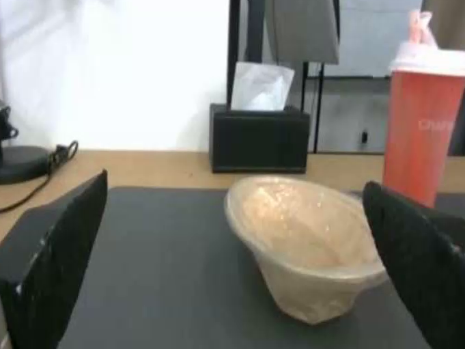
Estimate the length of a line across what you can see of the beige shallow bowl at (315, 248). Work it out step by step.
Actual span ~ 15.9 cm
Edge pixels: (273, 176), (350, 307)
Apparent span = sqrt((350 - 273)**2 + (307 - 176)**2) = 152 px
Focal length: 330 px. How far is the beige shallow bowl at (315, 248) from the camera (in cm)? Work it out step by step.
Depth = focal length * actual span / apparent span = 330 * 15.9 / 152 = 34.5 cm
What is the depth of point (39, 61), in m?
0.766
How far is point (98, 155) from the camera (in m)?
0.757
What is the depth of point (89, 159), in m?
0.735
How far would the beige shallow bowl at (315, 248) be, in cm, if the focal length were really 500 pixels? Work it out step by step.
Depth = focal length * actual span / apparent span = 500 * 15.9 / 152 = 52.3 cm
